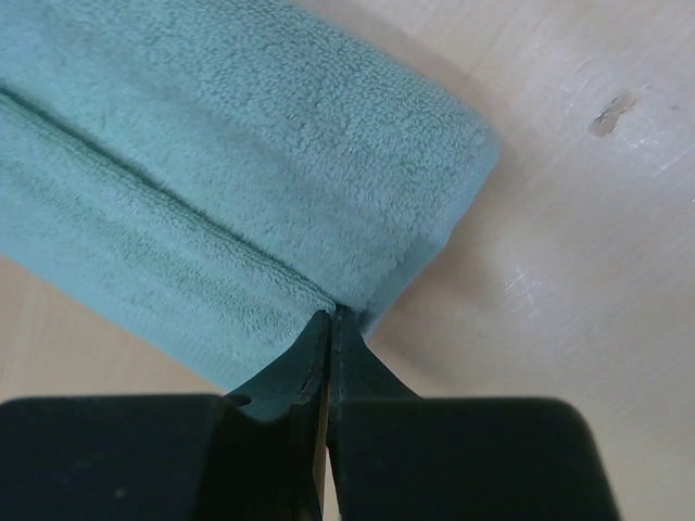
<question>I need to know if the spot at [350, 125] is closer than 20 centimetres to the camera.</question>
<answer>yes</answer>
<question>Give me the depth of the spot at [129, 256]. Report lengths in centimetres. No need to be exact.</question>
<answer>17</answer>
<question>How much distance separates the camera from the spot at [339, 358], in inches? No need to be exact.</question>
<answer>4</answer>
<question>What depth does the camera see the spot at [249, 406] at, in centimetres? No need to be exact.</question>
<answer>7</answer>
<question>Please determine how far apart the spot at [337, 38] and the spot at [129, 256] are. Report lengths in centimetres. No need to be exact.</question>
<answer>11</answer>
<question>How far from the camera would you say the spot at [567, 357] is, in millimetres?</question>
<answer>149</answer>
